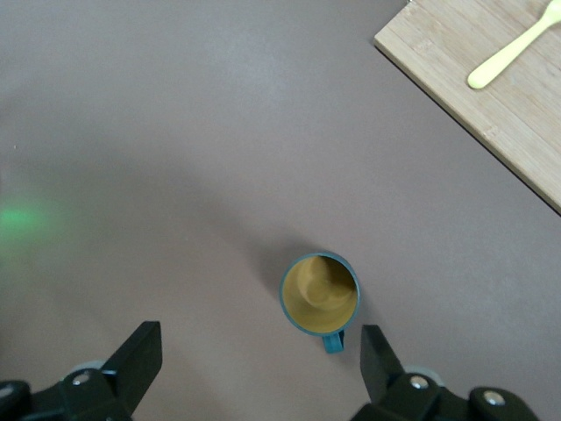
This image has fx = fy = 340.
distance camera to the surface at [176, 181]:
489 mm.
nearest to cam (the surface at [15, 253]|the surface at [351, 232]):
The surface at [351, 232].
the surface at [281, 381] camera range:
442 mm.
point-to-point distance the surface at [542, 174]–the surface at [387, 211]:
173 mm.
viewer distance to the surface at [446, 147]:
419 mm.
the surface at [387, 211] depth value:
429 mm.
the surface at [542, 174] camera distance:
382 mm.
